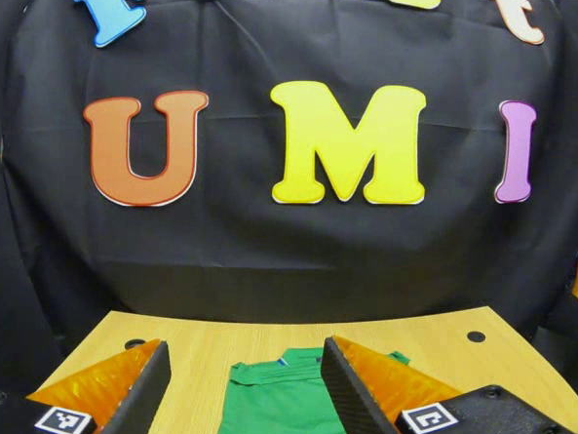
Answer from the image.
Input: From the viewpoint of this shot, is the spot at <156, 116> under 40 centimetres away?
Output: Nope
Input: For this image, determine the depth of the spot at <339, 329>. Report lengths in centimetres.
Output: Roughly 70.9 centimetres from the viewpoint.
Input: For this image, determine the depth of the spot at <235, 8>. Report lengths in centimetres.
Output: Roughly 56.4 centimetres from the viewpoint.
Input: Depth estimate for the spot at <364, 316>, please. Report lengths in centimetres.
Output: It's roughly 73.3 centimetres from the lens.
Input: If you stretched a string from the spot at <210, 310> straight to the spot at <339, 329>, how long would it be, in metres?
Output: About 0.321 metres.
